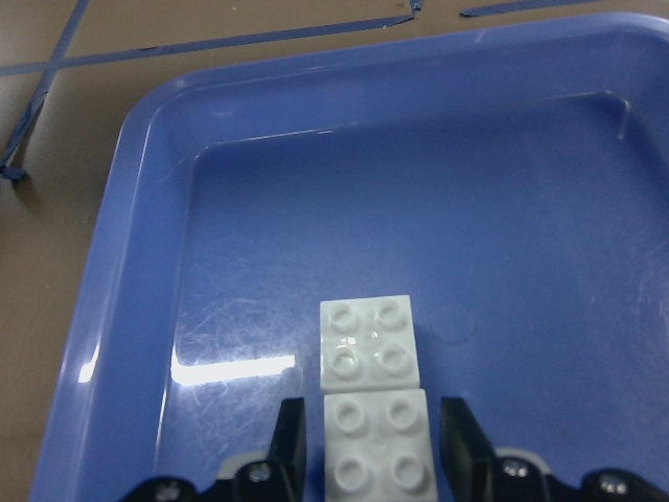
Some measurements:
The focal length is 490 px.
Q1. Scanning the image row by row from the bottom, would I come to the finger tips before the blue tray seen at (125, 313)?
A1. Yes

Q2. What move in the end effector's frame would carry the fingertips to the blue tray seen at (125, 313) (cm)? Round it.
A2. 9 cm to the left, 3 cm up, 3 cm forward

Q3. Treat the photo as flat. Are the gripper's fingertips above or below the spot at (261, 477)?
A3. Above

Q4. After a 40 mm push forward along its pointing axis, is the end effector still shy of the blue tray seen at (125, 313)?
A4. No

